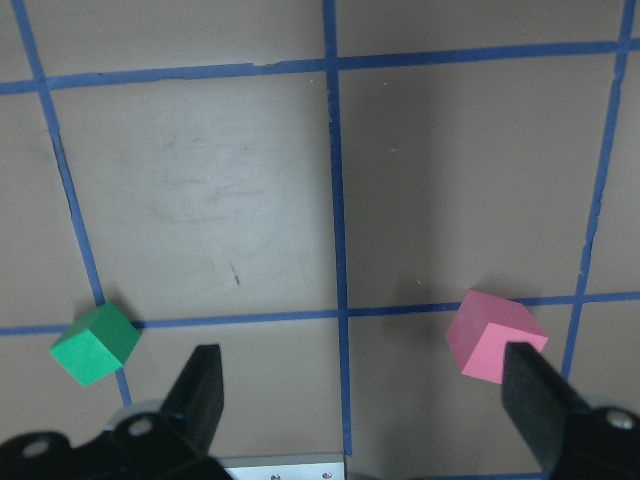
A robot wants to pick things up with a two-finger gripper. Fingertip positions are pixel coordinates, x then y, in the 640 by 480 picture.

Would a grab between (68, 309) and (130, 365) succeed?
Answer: Yes

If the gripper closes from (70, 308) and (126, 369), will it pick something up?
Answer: Yes

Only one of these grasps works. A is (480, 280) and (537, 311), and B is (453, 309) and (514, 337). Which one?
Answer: B

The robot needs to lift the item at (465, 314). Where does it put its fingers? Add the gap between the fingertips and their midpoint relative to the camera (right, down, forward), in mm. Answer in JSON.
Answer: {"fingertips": [[452, 317], [509, 346]], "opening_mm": 68, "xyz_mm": [148, 91, 453]}

